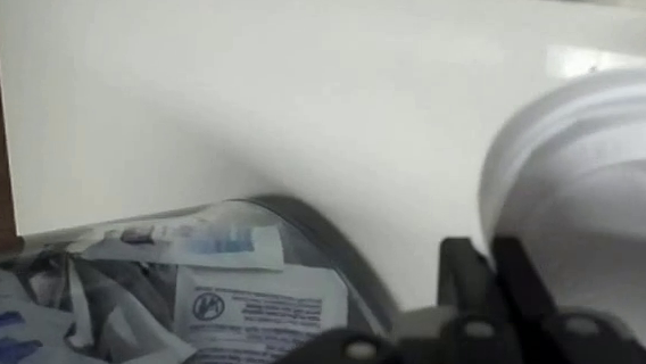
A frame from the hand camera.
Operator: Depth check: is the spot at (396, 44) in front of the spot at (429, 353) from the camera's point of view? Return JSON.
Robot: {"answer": false}
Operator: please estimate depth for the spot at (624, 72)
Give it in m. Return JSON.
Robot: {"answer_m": 0.162}
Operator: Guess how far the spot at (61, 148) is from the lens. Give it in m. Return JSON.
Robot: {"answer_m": 0.567}
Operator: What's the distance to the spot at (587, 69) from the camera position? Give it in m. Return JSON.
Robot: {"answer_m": 0.181}
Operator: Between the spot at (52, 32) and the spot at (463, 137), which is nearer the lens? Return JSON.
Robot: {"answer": "spot at (463, 137)"}
